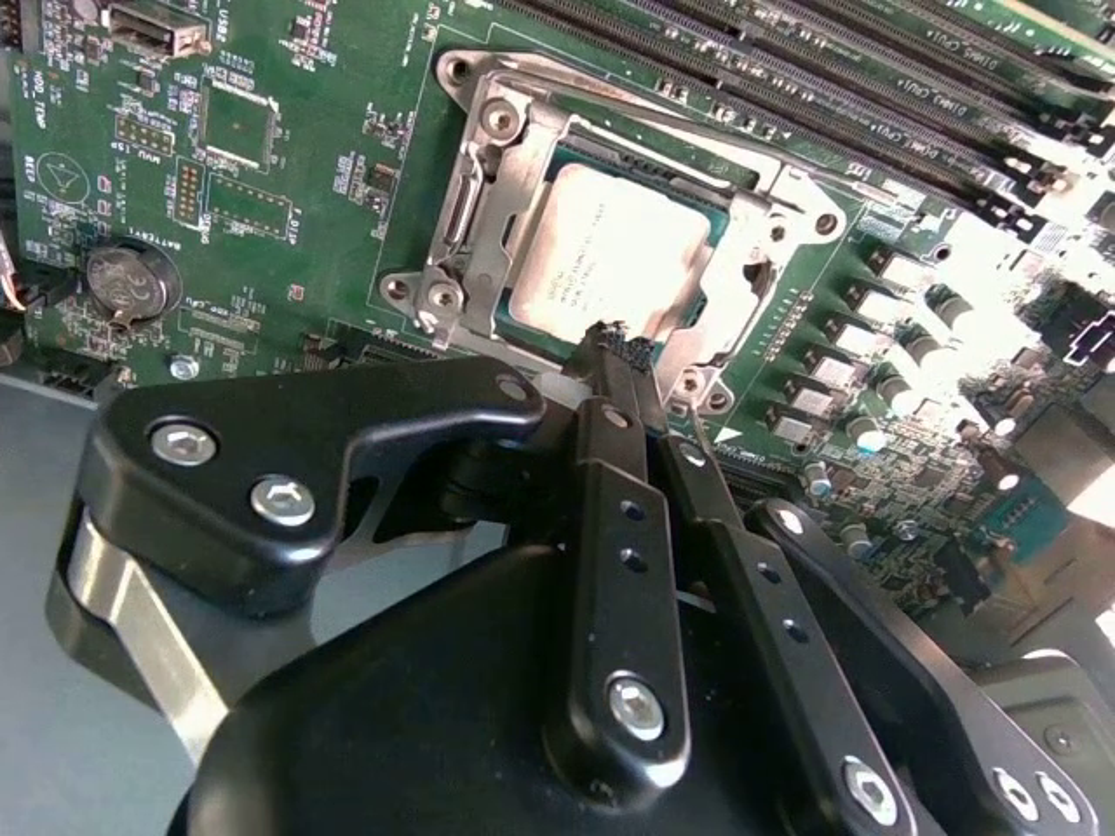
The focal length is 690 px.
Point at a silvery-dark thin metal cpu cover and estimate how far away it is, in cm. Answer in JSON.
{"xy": [469, 229], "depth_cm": 16.7}
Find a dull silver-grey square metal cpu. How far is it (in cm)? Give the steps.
Pixel: (603, 260)
Endpoints: (533, 235), (687, 296)
Apparent span = sqrt((687 - 533)**2 + (296 - 235)**2) = 166 px
Physical span ~ 4.1 cm
Depth = focal length * physical span / apparent span = 690 * 4.1 / 166 = 17.0 cm
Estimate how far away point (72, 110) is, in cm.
15.9
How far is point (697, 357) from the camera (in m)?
0.17
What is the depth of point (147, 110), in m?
0.16
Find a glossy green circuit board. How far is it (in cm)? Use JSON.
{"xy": [312, 105], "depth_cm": 15.7}
